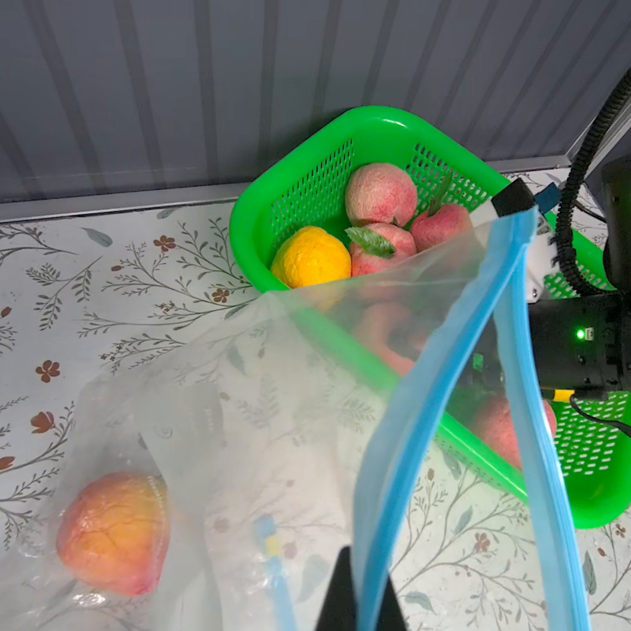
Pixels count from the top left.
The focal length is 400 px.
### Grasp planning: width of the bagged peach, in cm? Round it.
7 cm.

